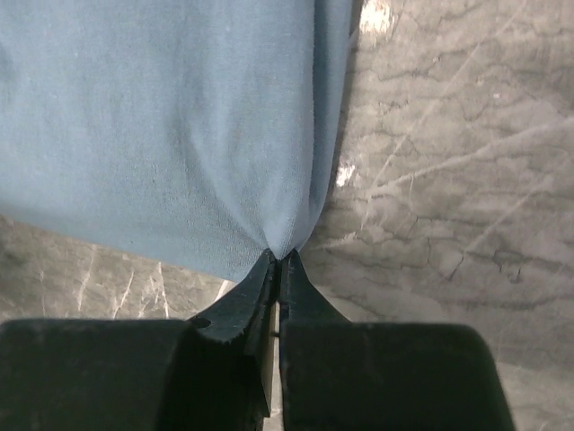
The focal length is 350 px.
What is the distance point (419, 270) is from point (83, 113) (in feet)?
0.536

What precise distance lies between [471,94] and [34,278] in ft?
0.956

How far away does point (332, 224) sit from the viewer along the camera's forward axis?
0.141 meters

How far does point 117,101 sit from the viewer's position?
0.505ft

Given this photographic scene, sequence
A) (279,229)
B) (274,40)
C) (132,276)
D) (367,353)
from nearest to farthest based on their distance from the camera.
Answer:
(367,353) < (274,40) < (279,229) < (132,276)

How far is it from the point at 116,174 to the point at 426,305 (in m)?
0.149

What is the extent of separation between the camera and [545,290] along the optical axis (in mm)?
116

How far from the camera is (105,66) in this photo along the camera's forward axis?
15.0 cm

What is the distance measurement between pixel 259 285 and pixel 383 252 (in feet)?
0.186

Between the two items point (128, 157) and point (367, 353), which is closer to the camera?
point (367, 353)

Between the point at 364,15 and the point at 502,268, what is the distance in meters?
0.096

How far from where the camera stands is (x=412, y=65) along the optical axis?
0.361 feet

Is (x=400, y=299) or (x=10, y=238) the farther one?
(x=10, y=238)

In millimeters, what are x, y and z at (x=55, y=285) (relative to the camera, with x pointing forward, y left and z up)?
(245, 160, -49)

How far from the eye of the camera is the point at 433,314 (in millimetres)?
136

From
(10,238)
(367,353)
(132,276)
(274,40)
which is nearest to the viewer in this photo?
(367,353)

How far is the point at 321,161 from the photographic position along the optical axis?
5.09 inches

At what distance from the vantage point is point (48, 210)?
0.201 m

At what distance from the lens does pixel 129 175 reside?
16.4 cm

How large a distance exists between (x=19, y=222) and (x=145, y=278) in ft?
0.361

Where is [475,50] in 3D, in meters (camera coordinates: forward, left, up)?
(0.102, -0.056, 0.049)

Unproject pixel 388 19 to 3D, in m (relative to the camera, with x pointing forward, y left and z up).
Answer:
(0.108, -0.032, 0.061)

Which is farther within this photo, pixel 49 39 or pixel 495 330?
pixel 49 39
